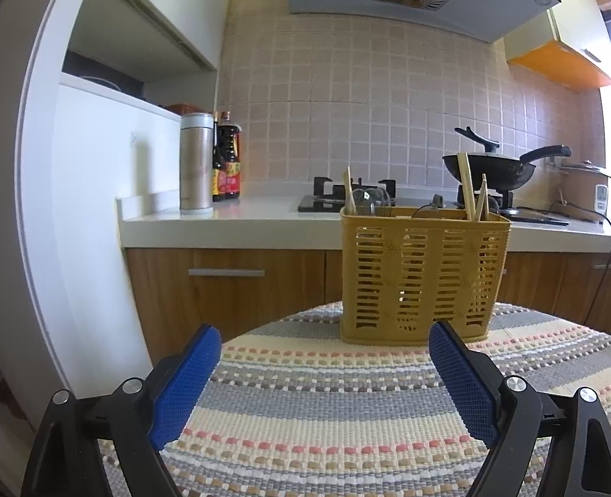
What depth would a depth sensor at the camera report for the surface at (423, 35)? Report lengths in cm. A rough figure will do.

85

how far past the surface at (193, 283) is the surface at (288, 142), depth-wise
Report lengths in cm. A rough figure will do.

48

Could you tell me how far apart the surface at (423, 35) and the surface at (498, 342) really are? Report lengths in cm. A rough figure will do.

115

